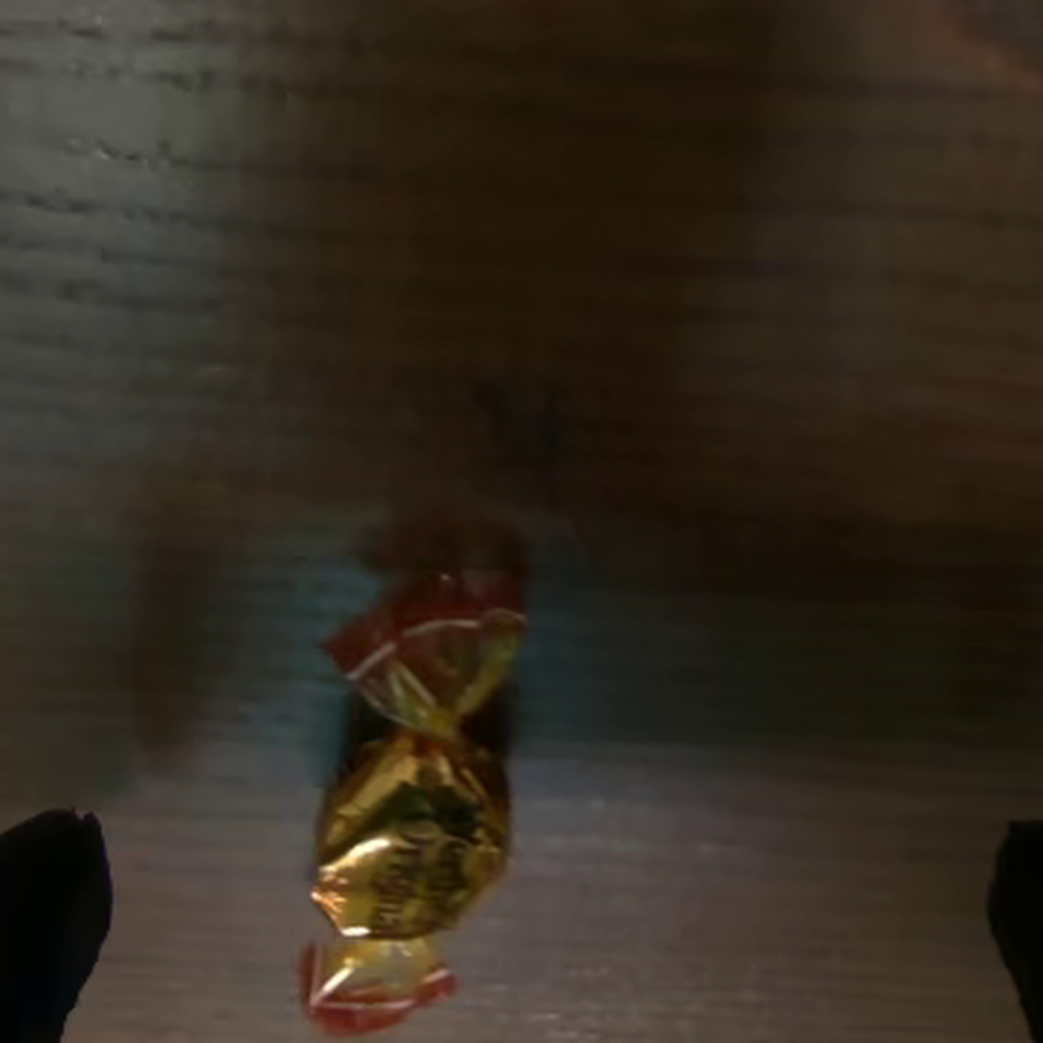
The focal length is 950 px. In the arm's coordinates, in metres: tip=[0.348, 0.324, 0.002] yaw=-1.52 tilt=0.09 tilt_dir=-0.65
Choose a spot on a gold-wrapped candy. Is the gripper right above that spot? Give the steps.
Gold-wrapped candy: at (412, 812)
Going straight down, the gripper lands at: (557, 739)
Error right in the image: about -0.016 m
Error up in the image: about 0.002 m
Image right, in the arm's axes = (cos(yaw), sin(yaw)) = (cos(-1.52), sin(-1.52)) = (0.051, -0.999)
Image up, in the arm's axes = (-sin(yaw), cos(yaw)) = (0.999, 0.051)
Move = error right * image right + error up * image up = -0.016 * (0.051, -0.999) + 0.002 * (0.999, 0.051) = (0.001, 0.016) m
Target = tip + move = (0.348, 0.324) + (0.001, 0.016) = (0.349, 0.340) m
Distance to move = sqrt(0.001^2 + 0.016^2) = 0.016 m
Lined up (within 0.02 m)? 0.016 < 0.02, so yes
